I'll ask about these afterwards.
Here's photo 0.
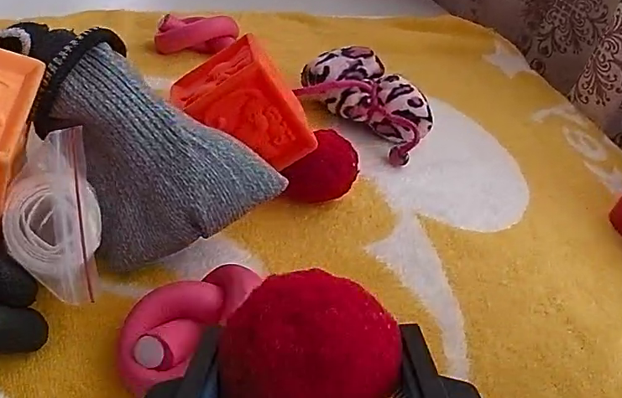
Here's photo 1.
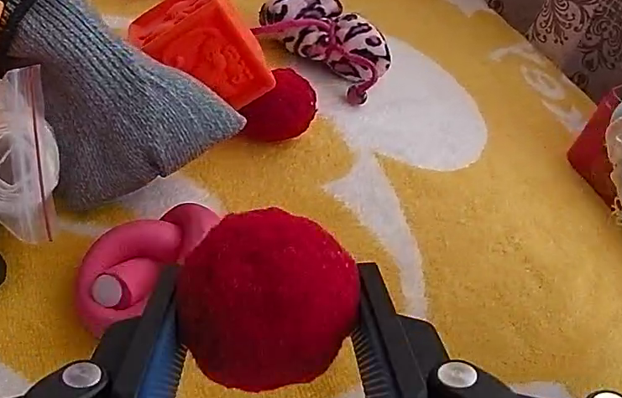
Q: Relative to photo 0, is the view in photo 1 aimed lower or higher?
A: Lower.
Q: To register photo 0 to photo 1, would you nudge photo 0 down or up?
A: Up.
